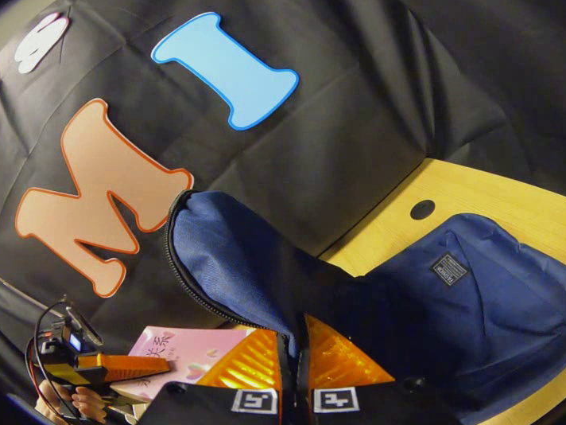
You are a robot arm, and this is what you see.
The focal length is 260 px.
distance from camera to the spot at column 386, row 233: 488 millimeters
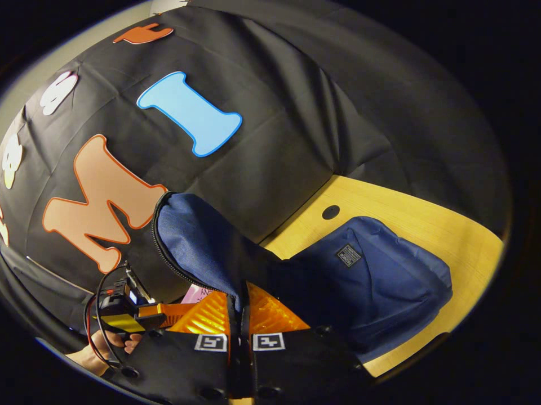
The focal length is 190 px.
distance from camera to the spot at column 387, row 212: 377 millimeters
